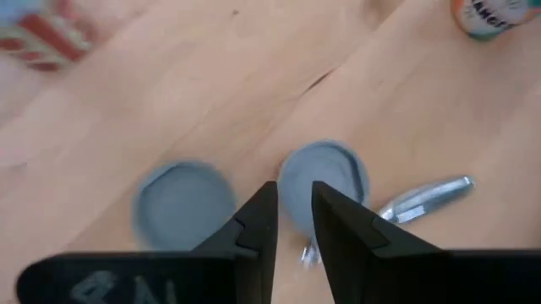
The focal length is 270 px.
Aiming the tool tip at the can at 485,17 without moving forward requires 0.172 metres right and 0.081 metres up.
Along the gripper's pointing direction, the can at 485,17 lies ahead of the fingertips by 0.158 metres.
